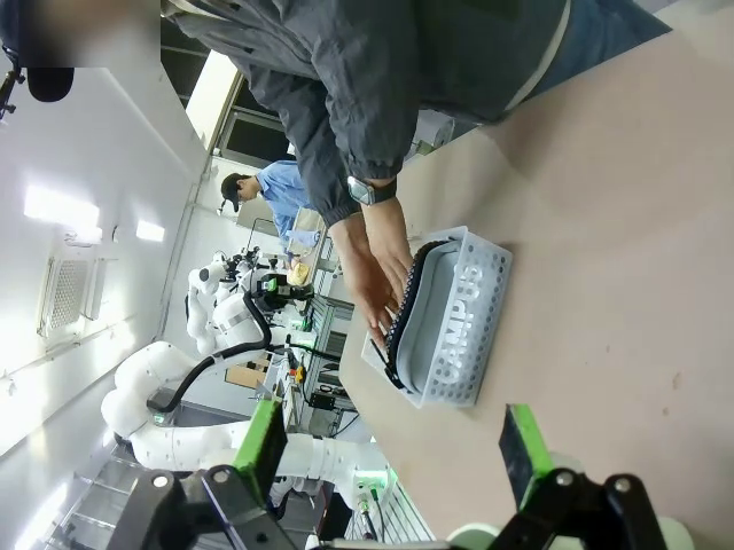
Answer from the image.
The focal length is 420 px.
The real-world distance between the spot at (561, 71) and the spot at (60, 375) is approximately 3.636 metres.
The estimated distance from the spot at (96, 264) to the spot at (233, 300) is 2.616 metres.
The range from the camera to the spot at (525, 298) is 0.428 metres.
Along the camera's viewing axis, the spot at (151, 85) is 2.921 metres out.
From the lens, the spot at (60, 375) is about 2.640 metres away.
